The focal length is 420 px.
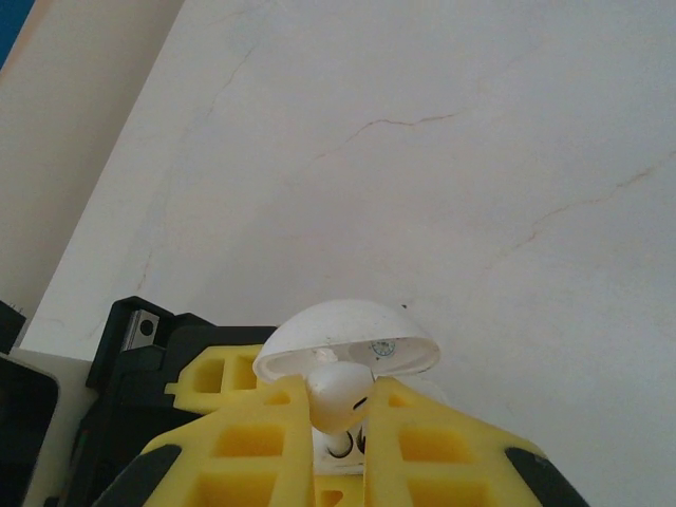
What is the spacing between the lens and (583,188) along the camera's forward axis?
0.777 ft

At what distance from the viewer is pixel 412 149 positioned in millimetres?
307

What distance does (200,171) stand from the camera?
442 millimetres

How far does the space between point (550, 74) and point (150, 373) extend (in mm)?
285

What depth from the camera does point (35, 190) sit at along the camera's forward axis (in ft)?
1.87

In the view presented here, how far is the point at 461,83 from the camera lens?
301 millimetres

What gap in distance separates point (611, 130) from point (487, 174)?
0.07m

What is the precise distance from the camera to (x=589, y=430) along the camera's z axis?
0.20 meters

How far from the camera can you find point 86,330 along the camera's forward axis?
1.545ft

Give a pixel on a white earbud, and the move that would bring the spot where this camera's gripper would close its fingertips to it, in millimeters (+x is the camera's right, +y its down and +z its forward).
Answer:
[336, 399], offset (-1, -2, -3)

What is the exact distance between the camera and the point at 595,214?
229 millimetres

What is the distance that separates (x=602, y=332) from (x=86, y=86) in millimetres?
677

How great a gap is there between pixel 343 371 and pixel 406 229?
0.21 meters

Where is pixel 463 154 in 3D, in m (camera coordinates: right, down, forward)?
(0.087, -0.068, 0.283)

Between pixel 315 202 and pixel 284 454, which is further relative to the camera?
pixel 315 202

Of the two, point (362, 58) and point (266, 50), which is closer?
point (362, 58)

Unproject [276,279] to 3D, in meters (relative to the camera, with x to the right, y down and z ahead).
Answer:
(-0.049, 0.021, 0.340)

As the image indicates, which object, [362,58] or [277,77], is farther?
[277,77]
